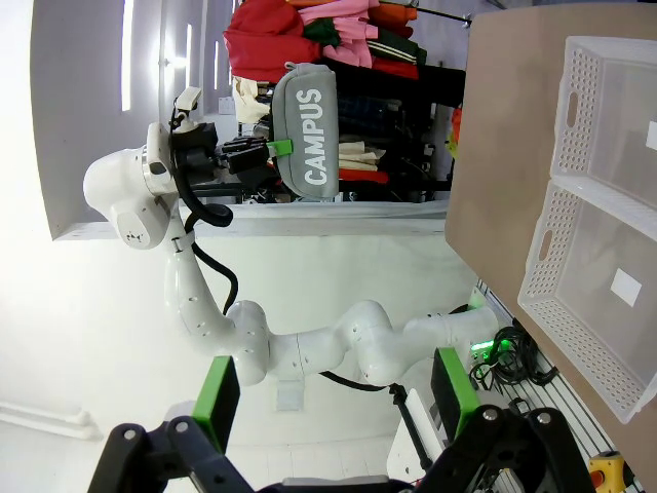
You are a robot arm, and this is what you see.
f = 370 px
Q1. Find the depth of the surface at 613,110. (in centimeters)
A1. 39.3 centimeters

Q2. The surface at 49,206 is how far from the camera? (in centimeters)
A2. 165.5 centimeters

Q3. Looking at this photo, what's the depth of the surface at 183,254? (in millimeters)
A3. 612 millimeters

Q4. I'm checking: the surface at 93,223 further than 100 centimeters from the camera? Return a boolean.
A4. True

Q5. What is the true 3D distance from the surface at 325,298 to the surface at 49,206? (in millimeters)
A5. 1667 millimeters

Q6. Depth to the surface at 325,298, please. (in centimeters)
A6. 203.1 centimeters

